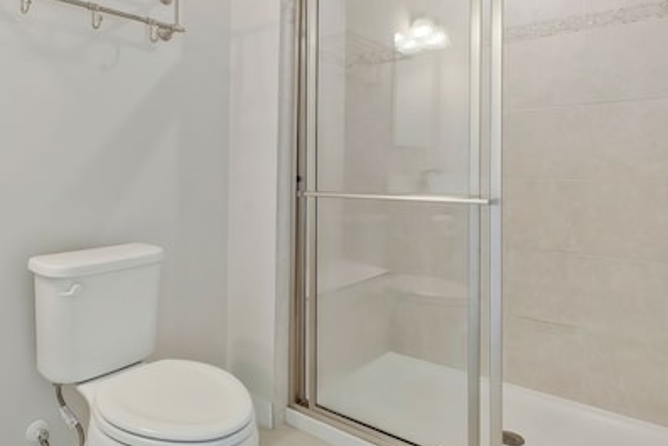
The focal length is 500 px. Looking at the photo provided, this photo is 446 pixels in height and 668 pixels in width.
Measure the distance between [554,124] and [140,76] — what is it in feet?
5.70

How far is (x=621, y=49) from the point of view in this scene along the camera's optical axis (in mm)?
2025

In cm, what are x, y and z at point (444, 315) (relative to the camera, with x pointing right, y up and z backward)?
(38, -32, -180)

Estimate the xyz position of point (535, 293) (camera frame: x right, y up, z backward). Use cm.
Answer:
(91, -31, -234)

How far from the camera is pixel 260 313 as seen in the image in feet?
6.75

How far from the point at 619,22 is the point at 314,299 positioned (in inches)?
66.0

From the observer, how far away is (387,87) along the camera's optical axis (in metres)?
1.79

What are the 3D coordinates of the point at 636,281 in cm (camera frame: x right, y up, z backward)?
(121, -23, -210)

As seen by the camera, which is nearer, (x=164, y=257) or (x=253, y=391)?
(x=164, y=257)

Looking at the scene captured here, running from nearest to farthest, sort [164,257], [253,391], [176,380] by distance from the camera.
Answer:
[176,380]
[164,257]
[253,391]

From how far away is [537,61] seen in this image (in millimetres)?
2224

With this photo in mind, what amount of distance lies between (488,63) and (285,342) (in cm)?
131

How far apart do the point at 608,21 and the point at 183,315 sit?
210 centimetres

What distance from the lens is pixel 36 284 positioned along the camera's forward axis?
1.44 m

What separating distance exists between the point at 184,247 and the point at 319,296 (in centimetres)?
58

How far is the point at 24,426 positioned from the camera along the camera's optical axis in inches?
60.7

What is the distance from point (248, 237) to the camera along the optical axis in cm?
207

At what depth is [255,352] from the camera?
209 centimetres

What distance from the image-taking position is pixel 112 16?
162cm

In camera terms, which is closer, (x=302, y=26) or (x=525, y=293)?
(x=302, y=26)

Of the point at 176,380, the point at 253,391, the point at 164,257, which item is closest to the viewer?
the point at 176,380

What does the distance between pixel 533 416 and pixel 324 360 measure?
3.06 feet
